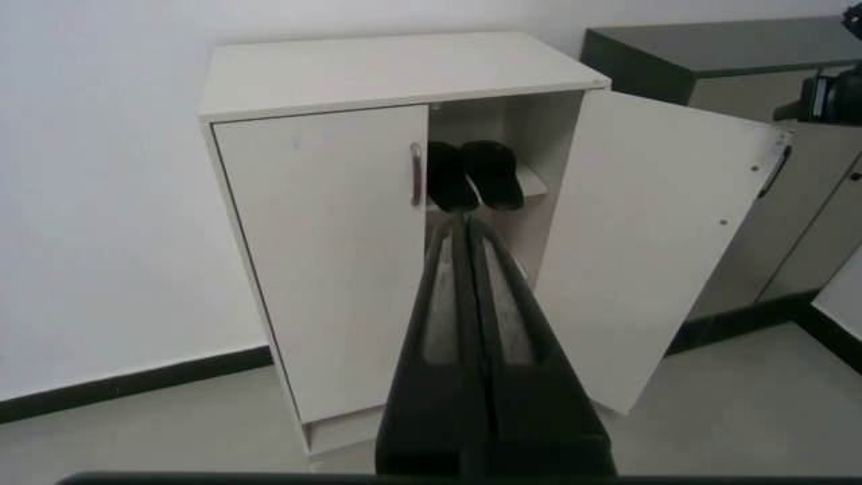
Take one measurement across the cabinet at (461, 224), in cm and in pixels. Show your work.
True size: about 69.5 cm
Endpoints: (240, 253), (763, 185)
Size in pixels = sqrt((763 - 240)^2 + (253 - 185)^2) = 527 px
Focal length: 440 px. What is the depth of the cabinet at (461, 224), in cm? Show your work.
Distance from the camera = focal length * true size / size in pixels = 440 * 69.5 / 527 = 58.0 cm
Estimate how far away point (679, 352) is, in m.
1.31
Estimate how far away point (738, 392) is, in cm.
125.6
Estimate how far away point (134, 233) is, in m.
0.85
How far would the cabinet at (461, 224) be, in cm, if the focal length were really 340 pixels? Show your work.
Distance from the camera = focal length * true size / size in pixels = 340 * 69.5 / 527 = 44.8 cm
